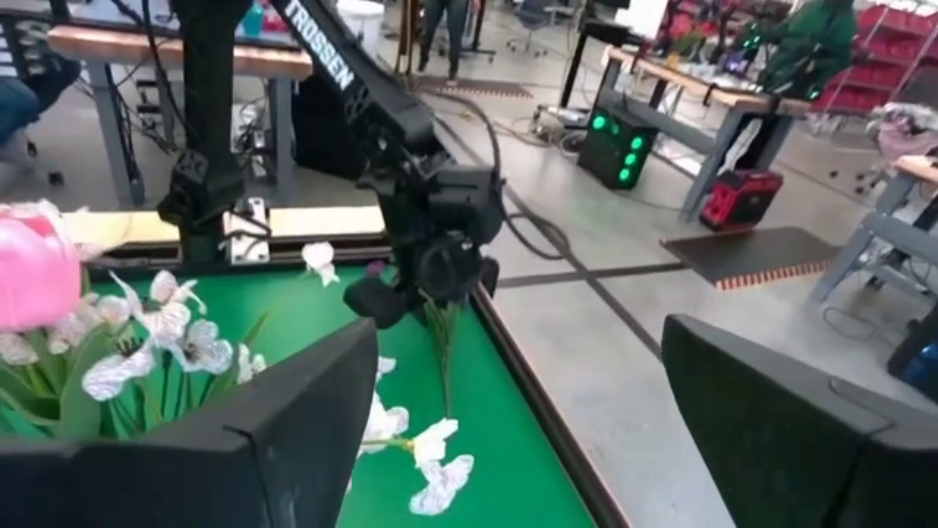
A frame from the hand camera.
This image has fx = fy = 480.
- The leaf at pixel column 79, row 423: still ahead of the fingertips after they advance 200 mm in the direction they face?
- no
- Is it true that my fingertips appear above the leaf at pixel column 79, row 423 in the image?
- Yes.
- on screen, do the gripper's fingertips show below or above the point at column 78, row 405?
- The gripper's fingertips appear above the point at column 78, row 405 in the photo.
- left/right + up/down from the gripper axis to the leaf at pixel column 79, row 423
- It's 201 mm to the left and 100 mm down in the gripper's frame.
